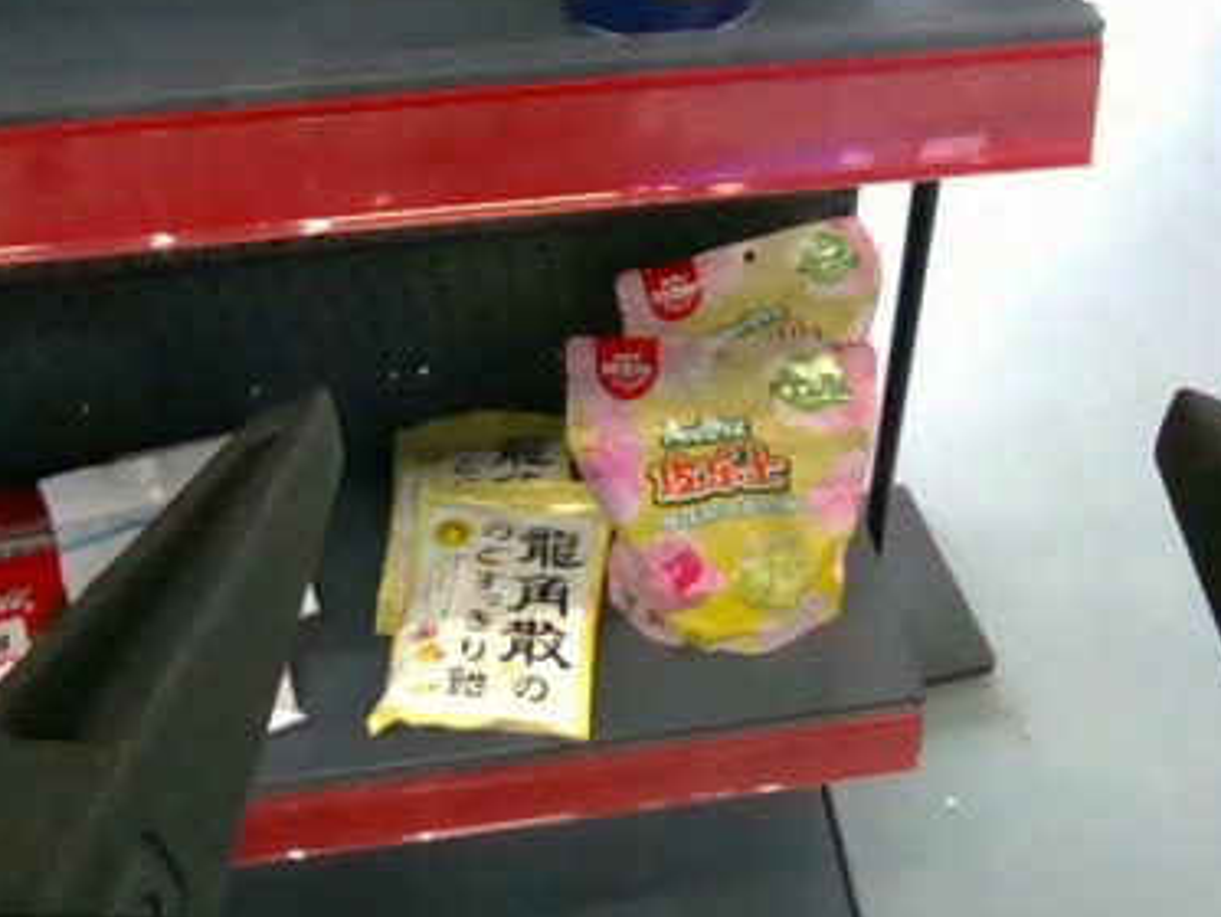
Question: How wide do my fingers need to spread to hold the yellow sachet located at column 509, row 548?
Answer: 119 mm or so.

